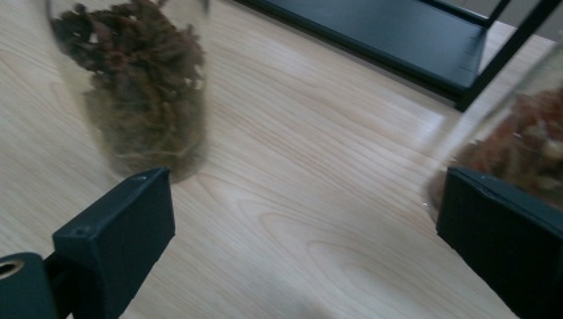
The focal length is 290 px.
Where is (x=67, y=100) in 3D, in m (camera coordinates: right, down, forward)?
(-0.144, -0.040, 0.193)

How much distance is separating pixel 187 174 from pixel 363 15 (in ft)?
0.915

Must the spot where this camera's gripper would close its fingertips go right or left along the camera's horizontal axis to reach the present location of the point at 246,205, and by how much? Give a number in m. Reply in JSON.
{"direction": "left", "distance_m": 0.029}

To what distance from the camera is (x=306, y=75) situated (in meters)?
0.254

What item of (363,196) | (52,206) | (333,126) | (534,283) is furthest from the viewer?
(333,126)

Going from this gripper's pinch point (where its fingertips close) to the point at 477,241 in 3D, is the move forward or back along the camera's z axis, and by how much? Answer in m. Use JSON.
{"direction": "back", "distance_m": 0.035}

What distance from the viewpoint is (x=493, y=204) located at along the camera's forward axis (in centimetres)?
7.2

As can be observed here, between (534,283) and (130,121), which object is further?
(130,121)

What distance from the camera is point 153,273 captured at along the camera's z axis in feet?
0.441

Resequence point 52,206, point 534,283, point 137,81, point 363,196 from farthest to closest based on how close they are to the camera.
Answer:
point 363,196, point 52,206, point 137,81, point 534,283

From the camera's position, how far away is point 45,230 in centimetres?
14.0

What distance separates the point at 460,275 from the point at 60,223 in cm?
21.2

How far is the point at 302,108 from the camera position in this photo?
225 mm

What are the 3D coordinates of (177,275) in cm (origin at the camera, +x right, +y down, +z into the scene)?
(-4.9, 5.5, 13.6)

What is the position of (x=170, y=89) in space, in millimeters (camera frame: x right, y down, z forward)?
(-49, -31, 127)

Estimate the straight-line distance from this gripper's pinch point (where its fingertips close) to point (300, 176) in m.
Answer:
0.072

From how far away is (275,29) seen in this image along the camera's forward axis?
29.6 cm

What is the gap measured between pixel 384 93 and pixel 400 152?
0.224 feet

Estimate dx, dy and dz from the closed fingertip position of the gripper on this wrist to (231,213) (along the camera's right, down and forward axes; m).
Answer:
(-0.036, 0.023, 0.048)

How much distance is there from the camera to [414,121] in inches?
9.36

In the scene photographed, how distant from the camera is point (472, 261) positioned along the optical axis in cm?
8.0

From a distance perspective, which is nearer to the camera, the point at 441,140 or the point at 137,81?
the point at 137,81

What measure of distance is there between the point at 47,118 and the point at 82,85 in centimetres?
8.9

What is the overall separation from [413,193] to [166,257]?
154mm

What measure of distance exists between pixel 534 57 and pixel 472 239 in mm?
401

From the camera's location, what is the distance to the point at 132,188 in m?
0.072

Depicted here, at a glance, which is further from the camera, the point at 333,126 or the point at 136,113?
the point at 333,126
